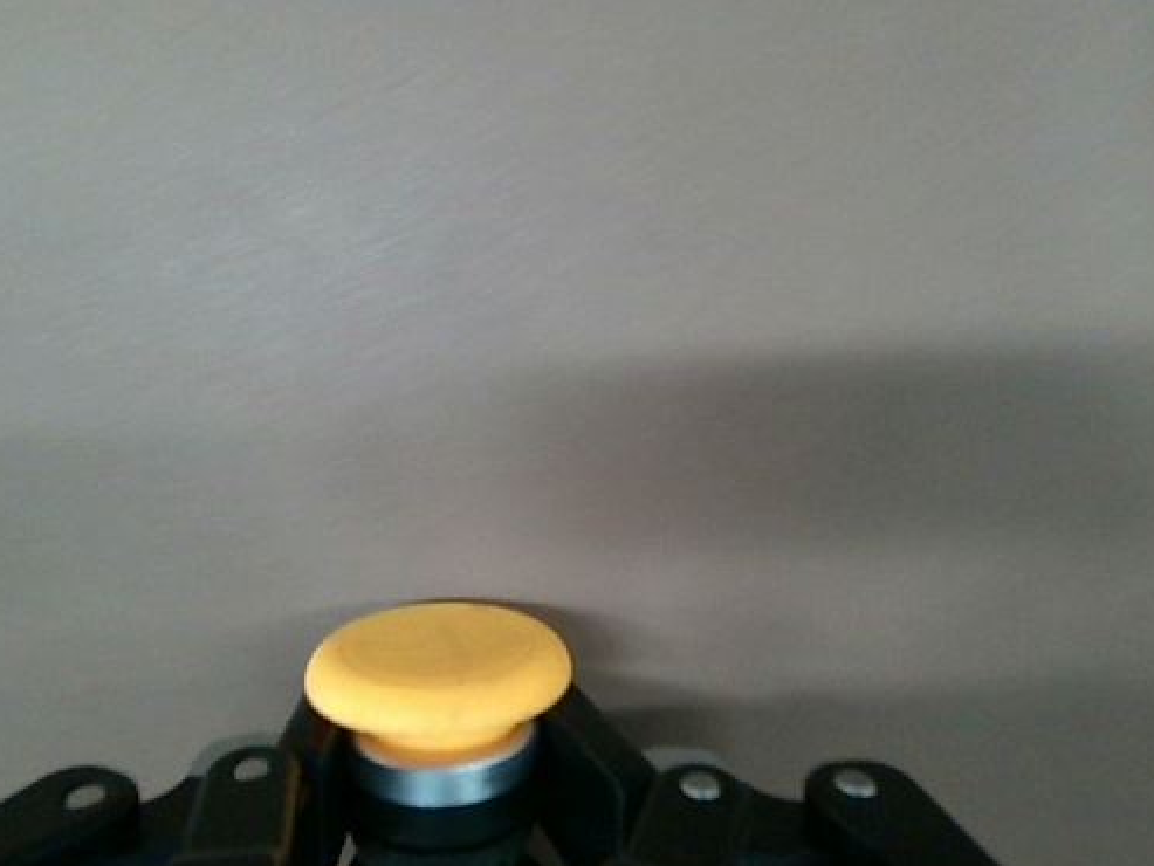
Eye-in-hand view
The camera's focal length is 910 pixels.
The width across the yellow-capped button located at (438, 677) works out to 3.9 cm.
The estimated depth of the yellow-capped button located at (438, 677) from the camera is 12.9 cm.
